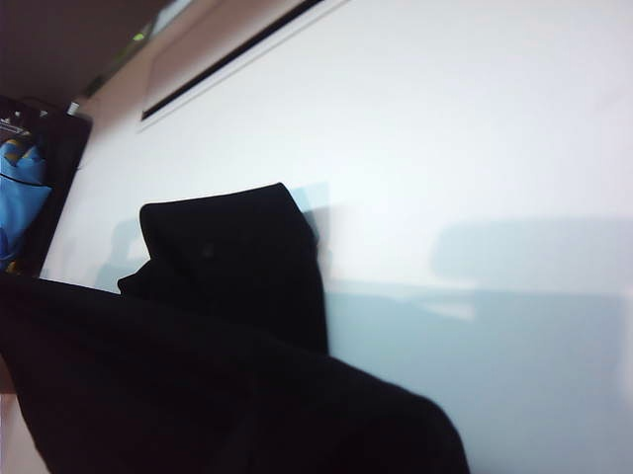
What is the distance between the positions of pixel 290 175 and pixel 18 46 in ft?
1.845

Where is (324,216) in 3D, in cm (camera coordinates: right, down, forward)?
(0.2, -1.2, 29.0)

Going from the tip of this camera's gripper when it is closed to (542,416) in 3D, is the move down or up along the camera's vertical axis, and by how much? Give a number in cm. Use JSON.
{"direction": "down", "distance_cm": 3.2}

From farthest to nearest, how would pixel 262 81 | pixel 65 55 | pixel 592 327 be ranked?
pixel 65 55 → pixel 262 81 → pixel 592 327

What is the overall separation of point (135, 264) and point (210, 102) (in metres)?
0.192

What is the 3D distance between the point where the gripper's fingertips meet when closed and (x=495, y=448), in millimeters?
126

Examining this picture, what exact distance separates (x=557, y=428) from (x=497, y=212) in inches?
3.58

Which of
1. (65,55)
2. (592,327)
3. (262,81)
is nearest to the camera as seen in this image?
(592,327)

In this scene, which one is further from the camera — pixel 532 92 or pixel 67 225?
pixel 67 225

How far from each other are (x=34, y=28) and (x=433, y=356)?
67.1 centimetres

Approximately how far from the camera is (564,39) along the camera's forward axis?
0.205 metres

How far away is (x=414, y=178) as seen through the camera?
0.246m

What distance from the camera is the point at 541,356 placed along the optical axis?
178 millimetres

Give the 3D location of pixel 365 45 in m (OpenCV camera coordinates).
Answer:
(0.029, -0.128, 0.305)

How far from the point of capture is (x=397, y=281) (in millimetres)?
236

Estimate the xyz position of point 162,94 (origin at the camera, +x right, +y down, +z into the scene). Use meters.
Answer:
(-0.197, -0.175, 0.559)

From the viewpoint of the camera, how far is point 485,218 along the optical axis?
0.210 metres

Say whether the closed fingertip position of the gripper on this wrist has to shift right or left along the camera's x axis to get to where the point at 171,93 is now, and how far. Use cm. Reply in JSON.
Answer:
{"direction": "left", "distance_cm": 17.0}

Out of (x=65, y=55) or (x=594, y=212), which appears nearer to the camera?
(x=594, y=212)

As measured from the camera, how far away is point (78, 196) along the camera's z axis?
71.7cm

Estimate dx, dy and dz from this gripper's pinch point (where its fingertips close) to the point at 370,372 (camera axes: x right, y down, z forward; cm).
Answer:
(3.4, 3.4, 13.8)

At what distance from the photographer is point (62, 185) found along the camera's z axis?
761 mm

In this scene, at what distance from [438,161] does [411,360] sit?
10.3cm

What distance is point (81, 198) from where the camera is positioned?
2.291 feet

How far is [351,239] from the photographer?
0.268 meters

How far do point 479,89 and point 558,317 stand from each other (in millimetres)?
120
